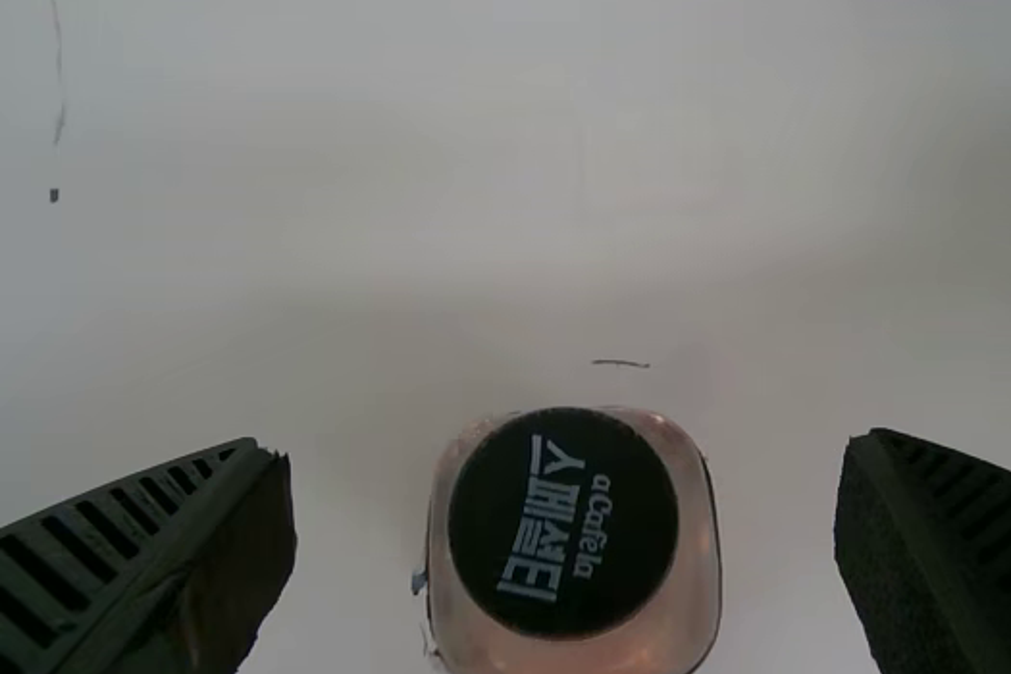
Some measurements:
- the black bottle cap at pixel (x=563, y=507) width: 0.037 meters
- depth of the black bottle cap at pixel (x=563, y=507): 0.124 meters
